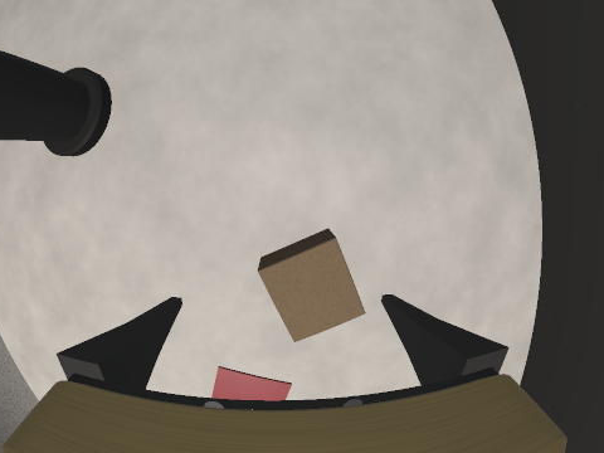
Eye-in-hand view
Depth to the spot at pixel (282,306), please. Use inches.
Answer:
Estimated at 8.5 inches.
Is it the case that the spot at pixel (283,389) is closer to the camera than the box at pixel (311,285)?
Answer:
no
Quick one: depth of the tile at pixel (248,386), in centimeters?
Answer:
About 26.8 centimeters.
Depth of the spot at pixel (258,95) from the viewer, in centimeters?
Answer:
It's roughly 21.9 centimeters from the lens.
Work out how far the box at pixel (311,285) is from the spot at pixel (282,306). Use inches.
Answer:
It comes to 1.1 inches.
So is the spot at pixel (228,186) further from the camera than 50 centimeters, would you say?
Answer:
no
